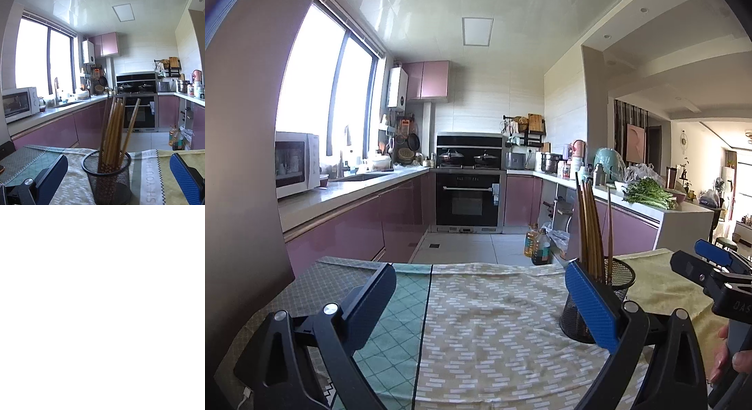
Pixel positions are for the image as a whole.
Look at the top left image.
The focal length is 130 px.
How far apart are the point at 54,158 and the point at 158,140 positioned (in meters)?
1.982

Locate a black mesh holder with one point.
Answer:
(109,180)

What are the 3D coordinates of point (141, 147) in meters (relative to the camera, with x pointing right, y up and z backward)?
(0.616, -0.707, -1.806)

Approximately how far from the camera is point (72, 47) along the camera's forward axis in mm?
2480

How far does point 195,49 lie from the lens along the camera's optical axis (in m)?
1.402

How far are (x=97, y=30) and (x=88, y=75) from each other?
1.079 meters

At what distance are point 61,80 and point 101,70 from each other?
1.165 m

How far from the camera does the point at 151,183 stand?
227 millimetres

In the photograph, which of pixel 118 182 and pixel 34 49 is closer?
pixel 118 182

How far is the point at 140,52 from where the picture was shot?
275.8 cm

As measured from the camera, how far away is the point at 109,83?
10.024 feet

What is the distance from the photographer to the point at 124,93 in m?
2.538

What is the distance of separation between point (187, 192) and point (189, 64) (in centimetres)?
250.3

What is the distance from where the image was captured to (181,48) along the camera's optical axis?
2.142 meters

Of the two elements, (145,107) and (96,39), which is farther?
(96,39)

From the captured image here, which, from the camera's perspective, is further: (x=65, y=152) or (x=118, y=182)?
(x=65, y=152)

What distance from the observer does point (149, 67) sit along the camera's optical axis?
2719 mm

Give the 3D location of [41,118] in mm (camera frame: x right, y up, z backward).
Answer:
(-457, -106, -845)
